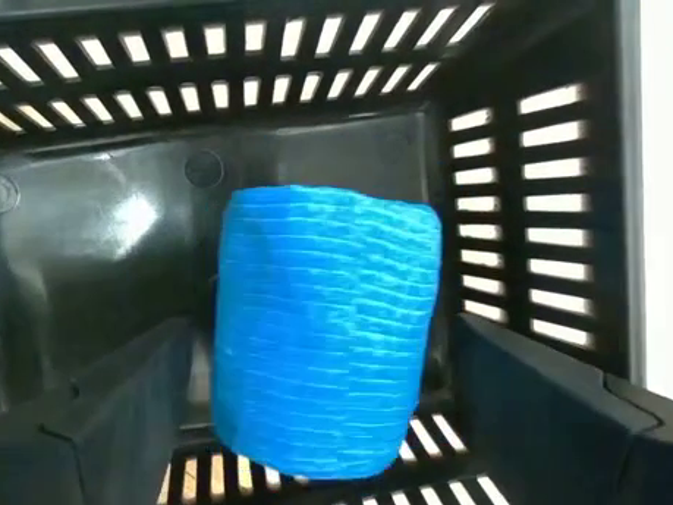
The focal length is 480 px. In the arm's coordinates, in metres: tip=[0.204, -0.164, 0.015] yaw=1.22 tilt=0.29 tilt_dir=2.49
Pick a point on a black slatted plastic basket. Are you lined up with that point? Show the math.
Black slatted plastic basket: pixel (56, 279)
Going straight down, the gripper lands at: (334, 343)
Error right in the picture ~ -0.071 m
Error up in the picture ~ 0.013 m
Picture right, in the arm's axes = (cos(yaw), sin(yaw)) = (cos(1.22), sin(1.22)) = (0.344, 0.939)
Picture up, in the arm's axes = (-sin(yaw), cos(yaw)) = (-0.939, 0.344)
Move = error right * picture right + error up * picture up = -0.071 * (0.344, 0.939) + 0.013 * (-0.939, 0.344) = (-0.037, -0.062) m
Goal = tip + move = (0.204, -0.164) + (-0.037, -0.062) = (0.167, -0.226) m
Length of the move = sqrt((-0.037)**2 + (-0.062)**2) = 0.072 m
Lined up (within 0.02 m)? 0.072 >= 0.02, so no
